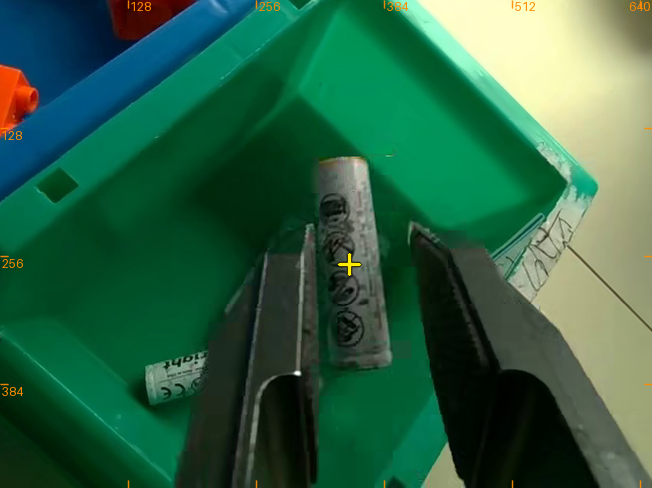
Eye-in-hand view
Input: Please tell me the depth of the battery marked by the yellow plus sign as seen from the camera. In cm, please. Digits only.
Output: 13
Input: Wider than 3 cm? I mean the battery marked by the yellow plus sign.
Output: No
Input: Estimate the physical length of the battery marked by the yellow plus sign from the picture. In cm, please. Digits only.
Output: 6
